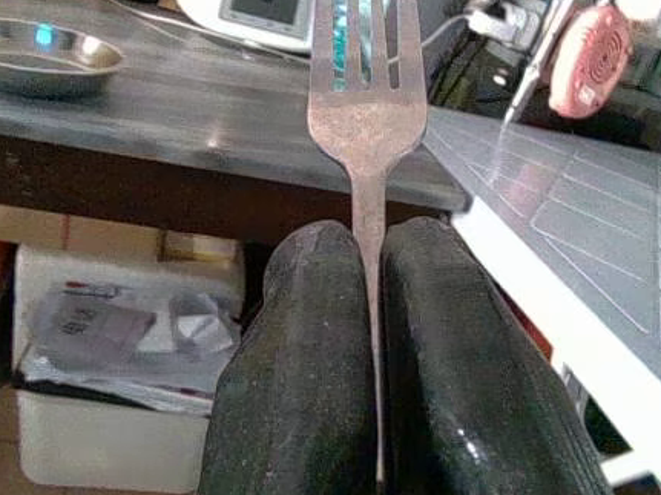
Operator: What's the 3D distance the fork at column 365, row 108 to the spot at column 258, row 74 in inches? Tell me briefly.
Robot: roughly 26.1 inches
Operator: Range to the fork at column 365, row 108 in inches? Tell me briefly.
Robot: Roughly 4.8 inches.
Operator: I need to know: is the spot at column 63, row 488 nearer the camera than the spot at column 618, row 219 is? (yes/no)
Robot: no
Operator: what depth is the spot at column 258, row 74 at
In inches, please. Answer in a sentence.
Robot: The depth is 29.6 inches.
Operator: Which of the spot at column 276, row 166 or the spot at column 278, row 356 is the shorter distance from the camera? Answer in a sentence.
Robot: The spot at column 278, row 356 is closer.
Operator: I want to know how far the spot at column 36, row 39 is from the camera. In inches, please. Answer in a sentence.
Robot: It's about 22.4 inches away.
